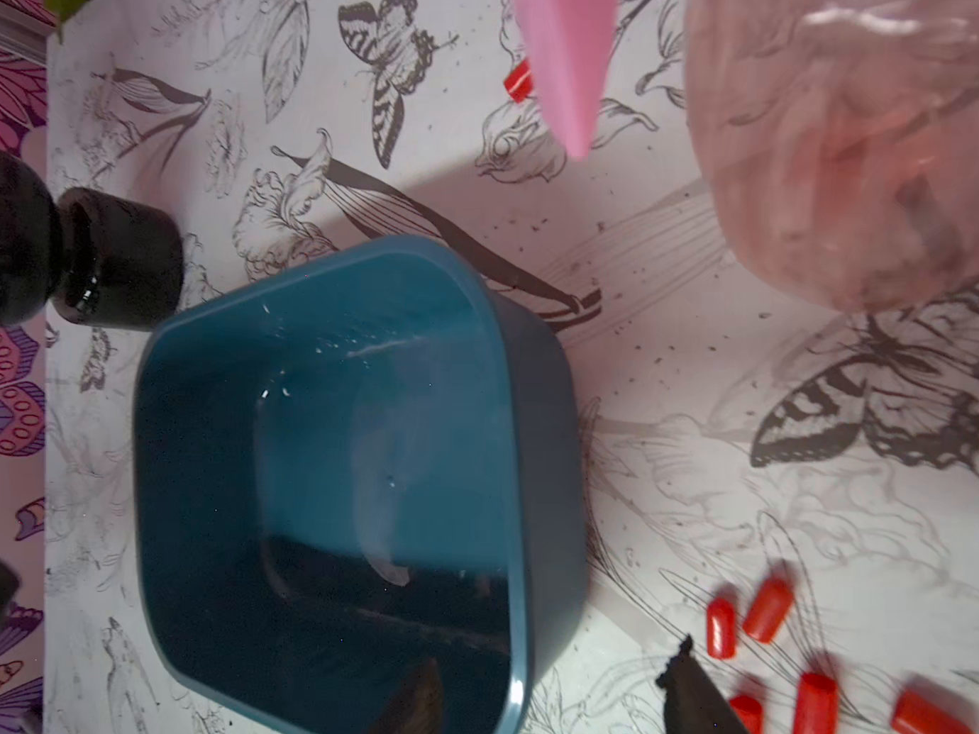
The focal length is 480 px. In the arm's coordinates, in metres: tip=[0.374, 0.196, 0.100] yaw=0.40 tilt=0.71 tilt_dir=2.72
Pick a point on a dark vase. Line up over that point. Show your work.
Dark vase: pixel (5, 249)
Where the gripper would land: (681, 573)
Gap right in the image ≈ -0.375 m
Gap up in the image ≈ 0.143 m
Image right, in the arm's axes = (cos(yaw), sin(yaw)) = (cos(0.40), sin(0.40)) = (0.921, 0.389)
Image up, in the arm's axes = (-sin(yaw), cos(yaw)) = (-0.389, 0.921)
Move = gap right · image right + gap up · image up = -0.375 · (0.921, 0.389) + 0.143 · (-0.389, 0.921) = (-0.401, -0.014) m
Goal = tip + move = (0.374, 0.196) + (-0.401, -0.014) = (-0.027, 0.182) m
Distance to move = √((-0.401)² + (-0.014)²) = 0.401 m
Already lined up (within 0.02 m)? 0.401 ≥ 0.02, so no
